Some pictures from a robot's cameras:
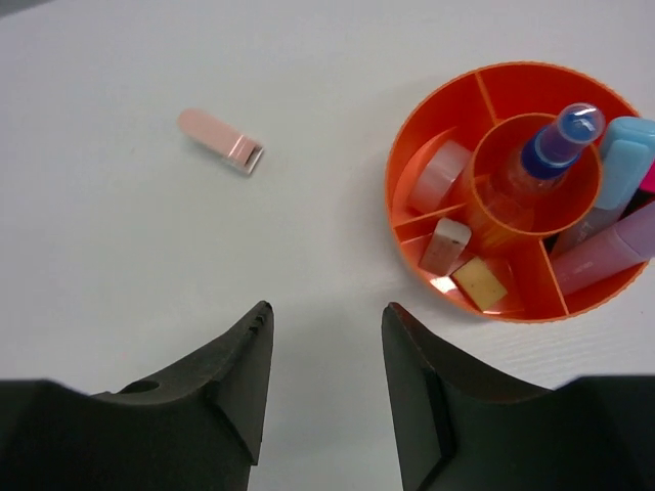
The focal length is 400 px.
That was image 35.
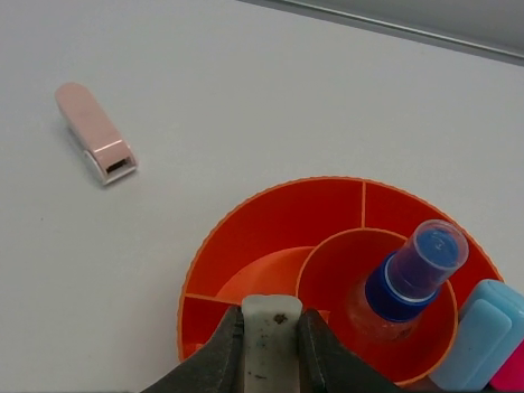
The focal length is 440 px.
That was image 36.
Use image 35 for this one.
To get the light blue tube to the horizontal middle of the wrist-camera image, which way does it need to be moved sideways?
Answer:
left
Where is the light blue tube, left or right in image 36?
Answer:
right
